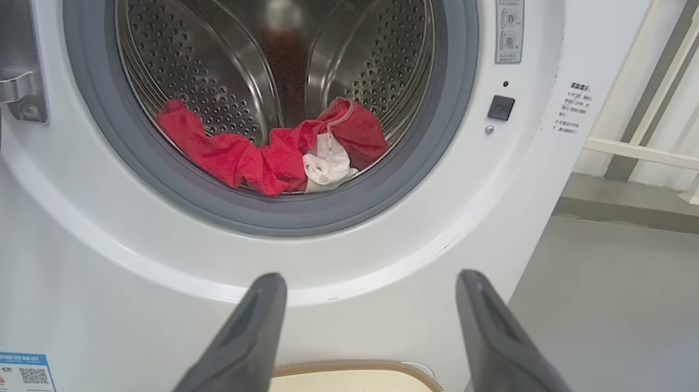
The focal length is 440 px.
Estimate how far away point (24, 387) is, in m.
0.465
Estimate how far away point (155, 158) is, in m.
0.381
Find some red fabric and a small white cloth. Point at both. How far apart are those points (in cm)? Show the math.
Red fabric: pixel (263, 166), depth ≈ 45.8 cm
Small white cloth: pixel (327, 157), depth ≈ 47.6 cm
Difference across the image ≈ 6.5 cm
Depth difference = 47.6 - 45.8 = 1.8 cm
Distance = √(difference across the image² + depth difference²) = √(6.5² + 1.8²) = 6.7 cm
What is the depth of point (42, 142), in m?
0.345
